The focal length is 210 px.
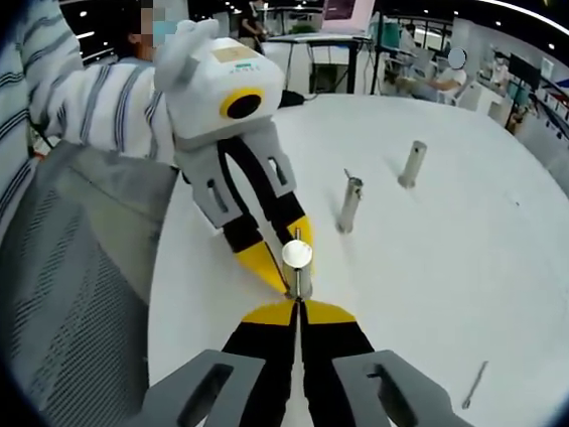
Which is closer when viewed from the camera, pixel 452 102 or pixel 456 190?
pixel 456 190

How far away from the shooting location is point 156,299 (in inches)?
6.60

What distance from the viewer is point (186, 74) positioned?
89mm

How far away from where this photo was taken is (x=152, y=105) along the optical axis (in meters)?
0.14

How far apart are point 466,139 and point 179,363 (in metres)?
0.67

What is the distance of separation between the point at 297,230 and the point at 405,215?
14.7 cm

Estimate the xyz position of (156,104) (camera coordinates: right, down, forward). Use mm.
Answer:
(-110, -91, 139)

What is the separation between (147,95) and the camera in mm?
139

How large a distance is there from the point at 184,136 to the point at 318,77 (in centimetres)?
228.5

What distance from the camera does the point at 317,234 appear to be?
21.3cm

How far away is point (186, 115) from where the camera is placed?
103mm

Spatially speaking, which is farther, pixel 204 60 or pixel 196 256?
pixel 196 256

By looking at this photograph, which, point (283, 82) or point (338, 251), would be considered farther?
point (338, 251)

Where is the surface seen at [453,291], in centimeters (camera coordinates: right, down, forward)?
(16.8, 8.1, 15.3)

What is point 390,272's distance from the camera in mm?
178

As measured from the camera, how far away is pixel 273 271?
0.486 ft

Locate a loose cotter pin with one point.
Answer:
[472,385]

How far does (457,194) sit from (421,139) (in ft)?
0.54
